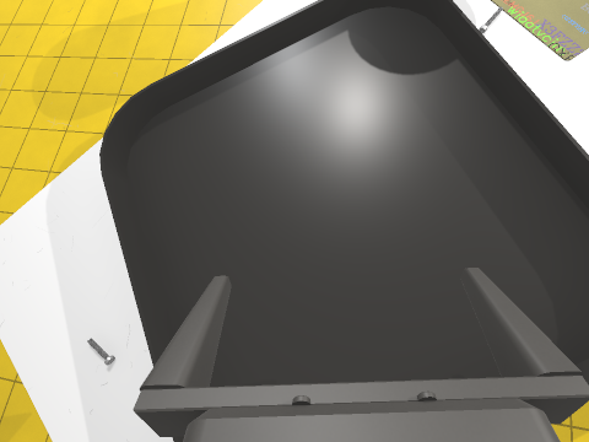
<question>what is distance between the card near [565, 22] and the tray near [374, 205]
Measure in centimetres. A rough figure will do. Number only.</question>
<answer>19</answer>
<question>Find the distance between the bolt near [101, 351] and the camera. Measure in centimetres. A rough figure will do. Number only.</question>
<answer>20</answer>
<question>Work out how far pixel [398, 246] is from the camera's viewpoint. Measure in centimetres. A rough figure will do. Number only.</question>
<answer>18</answer>
